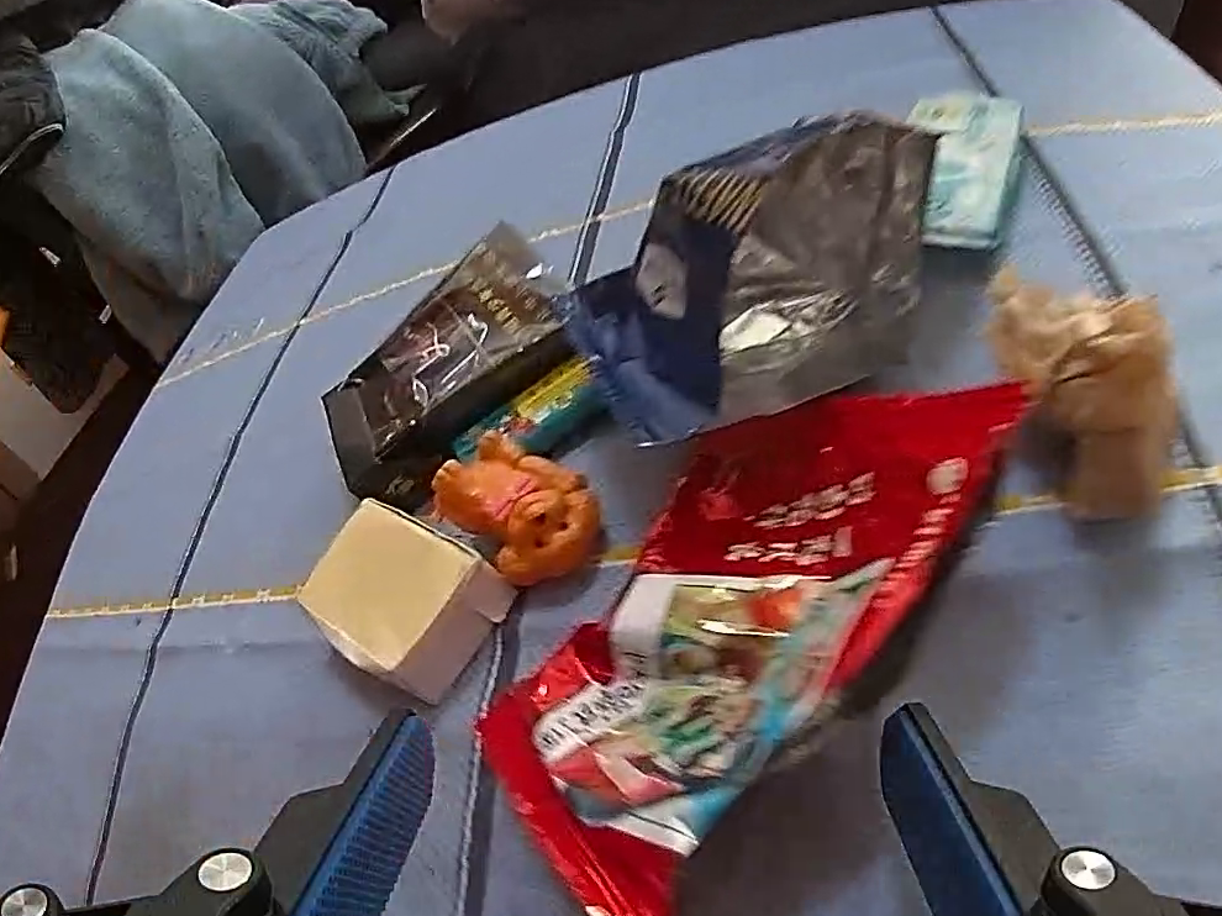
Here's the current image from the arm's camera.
(1) what sideways direction should the white box at (406, 598) move in to be centred in the image horizontally?
1. left 2. right
Solution: 2
(2) To get to the red snack bag at (764, 585), which way along the depth axis does the black wrapper move, closer to the camera or farther from it?
1. farther 2. closer
Solution: 2
(3) Seen from the camera, does the black wrapper have to move closer or farther to get over to the dark blue foil bag at (777, 264)?
1. closer 2. farther
Solution: 1
(4) If someone slid the red snack bag at (764, 585) over to the dark blue foil bag at (777, 264), would it travel up or down in the frame?
1. down 2. up
Solution: 2
(5) As seen in the frame, should the white box at (406, 598) be carried up or down to reach the green pack?
1. down 2. up
Solution: 2
(6) Pick right or left: which way should the green pack move to be centred horizontally in this photo?
1. right 2. left
Solution: 2
